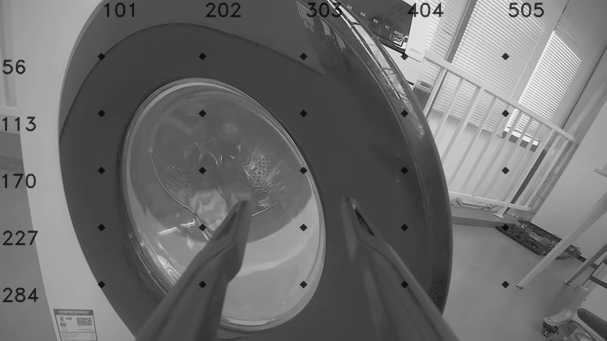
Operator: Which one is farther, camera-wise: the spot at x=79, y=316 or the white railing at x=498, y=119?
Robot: white railing at x=498, y=119
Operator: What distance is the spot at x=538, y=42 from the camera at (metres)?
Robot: 1.33
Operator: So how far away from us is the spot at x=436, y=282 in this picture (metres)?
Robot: 0.15
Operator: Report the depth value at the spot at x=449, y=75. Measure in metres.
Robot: 1.18
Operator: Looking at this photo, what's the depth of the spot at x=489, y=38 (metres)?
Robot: 1.27
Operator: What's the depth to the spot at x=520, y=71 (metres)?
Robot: 1.37
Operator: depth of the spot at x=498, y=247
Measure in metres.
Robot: 1.32
